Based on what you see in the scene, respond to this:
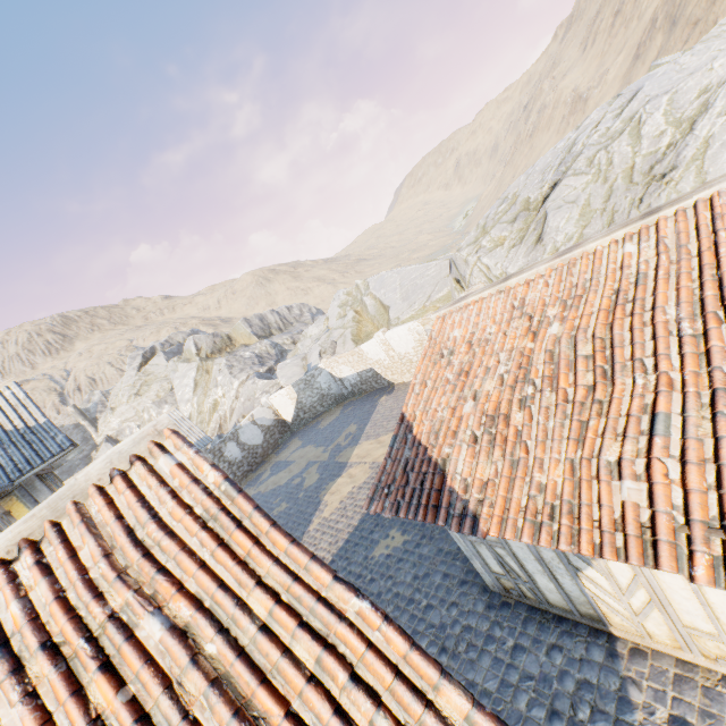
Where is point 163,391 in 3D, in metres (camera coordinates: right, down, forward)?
(-25.90, 3.76, 47.22)

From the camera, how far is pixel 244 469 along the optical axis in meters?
23.8

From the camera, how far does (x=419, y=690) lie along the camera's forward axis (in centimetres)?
224

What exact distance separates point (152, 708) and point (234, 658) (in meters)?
0.51

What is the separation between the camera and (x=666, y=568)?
2.61 meters

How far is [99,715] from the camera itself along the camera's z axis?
7.17 feet

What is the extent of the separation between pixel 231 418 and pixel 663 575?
3421 cm

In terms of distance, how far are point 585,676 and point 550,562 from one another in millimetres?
1500

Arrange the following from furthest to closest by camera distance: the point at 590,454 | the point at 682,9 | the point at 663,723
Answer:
the point at 682,9 → the point at 663,723 → the point at 590,454

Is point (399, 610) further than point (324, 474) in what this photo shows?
No

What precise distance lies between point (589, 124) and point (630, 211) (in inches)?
308

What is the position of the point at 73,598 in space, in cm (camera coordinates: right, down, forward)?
(-211, 171, 264)

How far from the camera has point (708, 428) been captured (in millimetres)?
2977

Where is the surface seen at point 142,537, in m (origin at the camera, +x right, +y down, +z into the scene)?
(-1.79, 1.41, 2.94)

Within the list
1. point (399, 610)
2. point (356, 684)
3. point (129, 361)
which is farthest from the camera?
point (129, 361)

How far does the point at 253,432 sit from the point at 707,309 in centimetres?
2494

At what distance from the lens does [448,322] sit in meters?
7.25

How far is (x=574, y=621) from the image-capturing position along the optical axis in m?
5.55

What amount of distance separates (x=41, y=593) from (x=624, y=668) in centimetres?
656

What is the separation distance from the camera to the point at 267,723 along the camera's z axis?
2.17 metres

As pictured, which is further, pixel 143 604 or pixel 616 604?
pixel 616 604

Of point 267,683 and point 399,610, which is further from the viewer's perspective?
point 399,610

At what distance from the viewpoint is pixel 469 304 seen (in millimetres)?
7086
